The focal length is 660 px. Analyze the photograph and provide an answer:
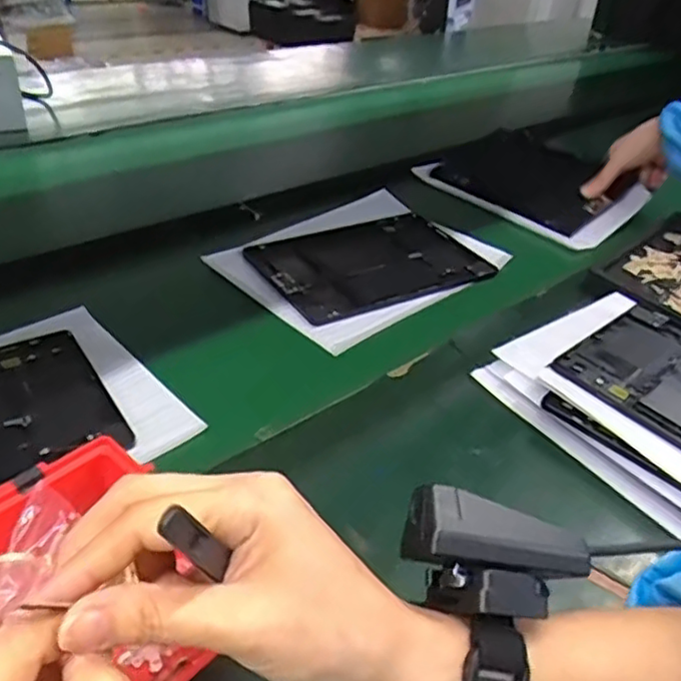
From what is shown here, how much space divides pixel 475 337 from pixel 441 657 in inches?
15.08

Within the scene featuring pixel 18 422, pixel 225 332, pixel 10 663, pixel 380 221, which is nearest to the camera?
pixel 10 663

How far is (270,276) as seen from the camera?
67.5 centimetres

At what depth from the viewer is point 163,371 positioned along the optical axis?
625mm

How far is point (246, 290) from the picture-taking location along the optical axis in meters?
0.642

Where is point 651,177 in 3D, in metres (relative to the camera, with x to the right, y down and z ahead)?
(0.399, -0.209, 0.845)

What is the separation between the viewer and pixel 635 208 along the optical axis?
36.66 inches

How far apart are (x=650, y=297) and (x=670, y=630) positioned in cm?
45.8

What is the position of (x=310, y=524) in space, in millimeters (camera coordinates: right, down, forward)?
(-10, 64, 230)

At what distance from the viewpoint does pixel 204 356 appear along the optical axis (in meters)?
0.626

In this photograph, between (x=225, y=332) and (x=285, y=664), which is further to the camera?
(x=225, y=332)

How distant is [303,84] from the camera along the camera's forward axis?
4.491 ft

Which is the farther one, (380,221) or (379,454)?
(380,221)

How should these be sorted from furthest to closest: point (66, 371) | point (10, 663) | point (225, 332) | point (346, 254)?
point (346, 254)
point (225, 332)
point (66, 371)
point (10, 663)

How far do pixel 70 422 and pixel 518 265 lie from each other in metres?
0.561

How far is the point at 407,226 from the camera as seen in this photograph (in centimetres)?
78.2

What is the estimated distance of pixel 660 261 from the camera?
28.57 inches

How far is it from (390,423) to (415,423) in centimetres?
1.9

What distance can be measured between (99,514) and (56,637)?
0.046 metres

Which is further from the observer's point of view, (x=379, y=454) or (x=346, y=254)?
(x=346, y=254)

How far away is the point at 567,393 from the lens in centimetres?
51.5

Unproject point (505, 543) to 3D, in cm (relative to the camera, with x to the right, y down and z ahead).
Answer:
(6.4, 7.9, 25.6)

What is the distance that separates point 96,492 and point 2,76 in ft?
2.367
